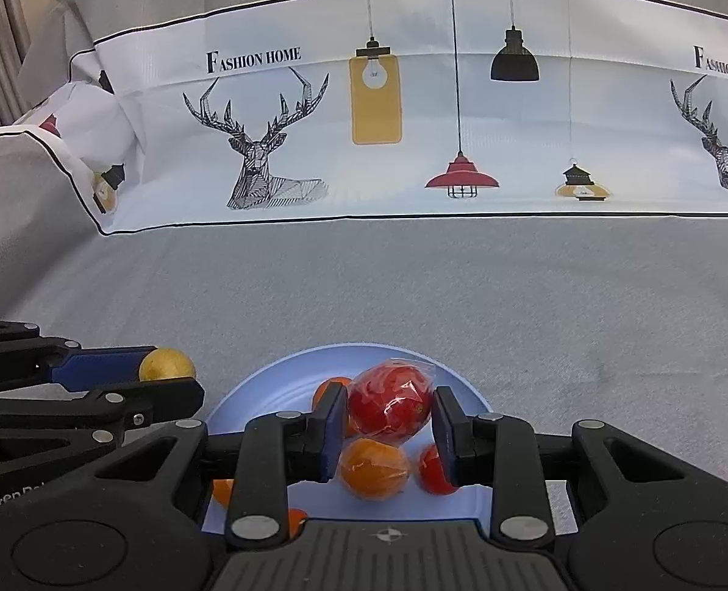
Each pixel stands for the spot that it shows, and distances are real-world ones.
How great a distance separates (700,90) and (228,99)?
0.61 m

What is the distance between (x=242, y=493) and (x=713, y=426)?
0.32 metres

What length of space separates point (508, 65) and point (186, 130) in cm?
41.7

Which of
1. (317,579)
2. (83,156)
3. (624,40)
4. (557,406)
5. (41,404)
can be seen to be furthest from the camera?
(83,156)

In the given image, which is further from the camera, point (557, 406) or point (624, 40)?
point (624, 40)

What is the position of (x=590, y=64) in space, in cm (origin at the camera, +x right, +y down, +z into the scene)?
(26.3, -27.3, 43.8)

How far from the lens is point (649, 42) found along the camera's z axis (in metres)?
0.40

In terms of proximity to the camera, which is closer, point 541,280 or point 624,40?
point 541,280

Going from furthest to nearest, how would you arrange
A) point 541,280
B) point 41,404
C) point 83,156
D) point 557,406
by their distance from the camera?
point 83,156, point 541,280, point 557,406, point 41,404

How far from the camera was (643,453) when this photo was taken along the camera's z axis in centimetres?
7.3

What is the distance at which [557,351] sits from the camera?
12.46 inches

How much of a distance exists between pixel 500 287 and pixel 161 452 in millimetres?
332

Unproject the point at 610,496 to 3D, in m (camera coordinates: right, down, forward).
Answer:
(0.039, 0.032, 0.060)

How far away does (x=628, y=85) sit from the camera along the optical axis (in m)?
0.44

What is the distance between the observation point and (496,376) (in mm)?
311

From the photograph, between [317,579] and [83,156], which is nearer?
[317,579]

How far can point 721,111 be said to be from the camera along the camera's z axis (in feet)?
1.35

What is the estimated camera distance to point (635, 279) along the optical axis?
35.5cm

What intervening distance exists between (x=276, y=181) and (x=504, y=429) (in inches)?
19.70

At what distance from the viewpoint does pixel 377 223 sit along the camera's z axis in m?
0.46

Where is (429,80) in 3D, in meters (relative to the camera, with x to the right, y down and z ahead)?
(0.075, -0.256, 0.494)

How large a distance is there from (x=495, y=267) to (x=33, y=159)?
1.702 ft

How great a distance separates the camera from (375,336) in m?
0.36
